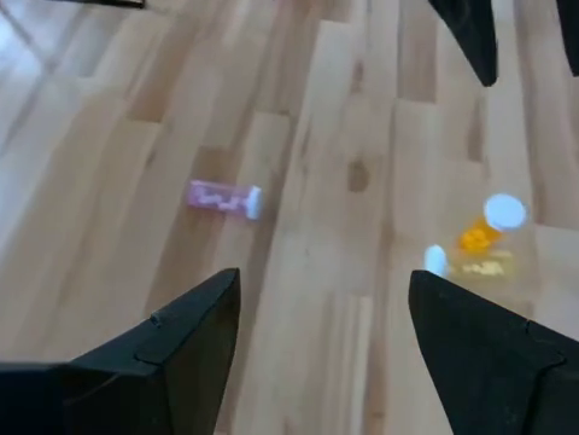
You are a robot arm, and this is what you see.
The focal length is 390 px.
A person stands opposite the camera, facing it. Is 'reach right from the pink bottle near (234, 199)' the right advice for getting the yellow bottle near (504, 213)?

no

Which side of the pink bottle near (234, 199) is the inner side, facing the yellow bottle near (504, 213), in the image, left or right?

right

